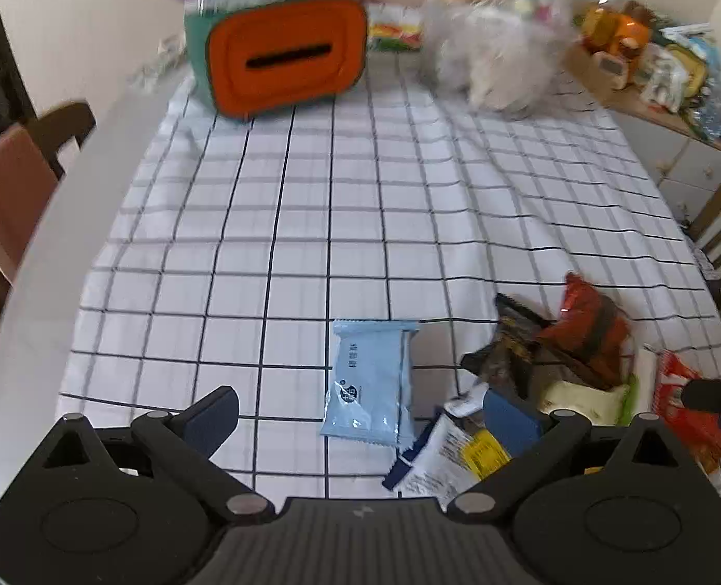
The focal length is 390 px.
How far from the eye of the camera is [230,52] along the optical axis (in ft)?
1.049

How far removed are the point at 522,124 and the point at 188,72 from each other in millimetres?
492

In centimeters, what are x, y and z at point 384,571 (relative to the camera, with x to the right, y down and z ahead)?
(0.3, 3.9, 4.4)

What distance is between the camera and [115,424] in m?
0.229

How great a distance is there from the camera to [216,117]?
407mm

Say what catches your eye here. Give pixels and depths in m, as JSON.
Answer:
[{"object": "pale blue flat wrapper", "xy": [371, 382], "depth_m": 0.247}, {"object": "orange-faced slotted box", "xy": [282, 56], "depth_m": 0.354}]

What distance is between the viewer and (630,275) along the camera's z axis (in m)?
0.342

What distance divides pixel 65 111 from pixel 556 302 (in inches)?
27.79

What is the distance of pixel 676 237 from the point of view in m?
0.385

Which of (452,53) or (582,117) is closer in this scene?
(452,53)

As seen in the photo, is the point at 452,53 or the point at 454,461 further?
the point at 452,53

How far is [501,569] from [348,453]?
208 millimetres

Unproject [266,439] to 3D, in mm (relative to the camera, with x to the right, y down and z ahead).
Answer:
(-62, 97, 238)

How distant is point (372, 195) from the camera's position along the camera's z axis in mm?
360

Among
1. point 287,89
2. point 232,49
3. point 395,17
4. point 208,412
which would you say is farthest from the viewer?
point 395,17

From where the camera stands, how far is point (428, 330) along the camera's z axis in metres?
0.291

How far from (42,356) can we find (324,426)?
0.818 ft

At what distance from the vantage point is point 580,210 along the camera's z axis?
0.384 m
